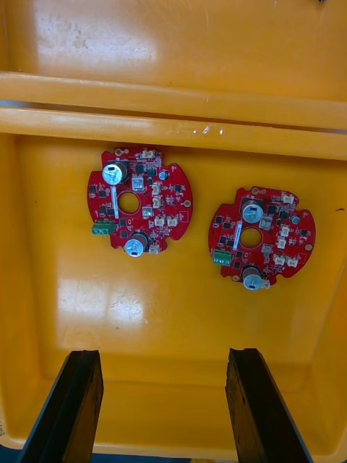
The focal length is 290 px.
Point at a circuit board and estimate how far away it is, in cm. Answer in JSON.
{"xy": [285, 240], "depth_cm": 24.6}
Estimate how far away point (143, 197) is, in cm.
23.8
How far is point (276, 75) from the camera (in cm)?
21.4
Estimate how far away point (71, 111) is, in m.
0.167
